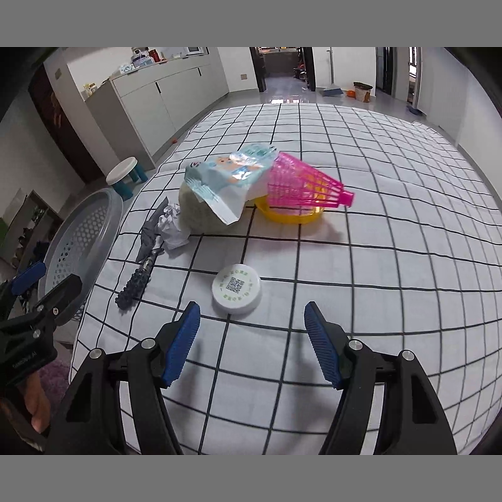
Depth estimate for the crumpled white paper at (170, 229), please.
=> ~6.8 in
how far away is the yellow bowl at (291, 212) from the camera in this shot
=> ~7.0 in
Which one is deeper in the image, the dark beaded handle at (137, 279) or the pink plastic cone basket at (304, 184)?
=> the dark beaded handle
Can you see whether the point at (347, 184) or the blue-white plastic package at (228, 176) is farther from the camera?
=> the point at (347, 184)
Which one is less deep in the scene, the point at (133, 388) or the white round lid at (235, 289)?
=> the point at (133, 388)
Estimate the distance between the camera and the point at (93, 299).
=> ~6.9 in
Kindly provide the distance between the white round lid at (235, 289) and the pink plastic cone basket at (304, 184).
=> ~3.7 in
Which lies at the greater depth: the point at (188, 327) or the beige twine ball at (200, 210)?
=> the beige twine ball at (200, 210)
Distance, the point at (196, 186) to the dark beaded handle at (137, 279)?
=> ~4.2 in
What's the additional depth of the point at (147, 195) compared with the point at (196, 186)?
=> ~4.5 in
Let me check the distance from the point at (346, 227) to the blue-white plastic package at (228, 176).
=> ~4.6 in
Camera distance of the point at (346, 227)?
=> ~6.5 in
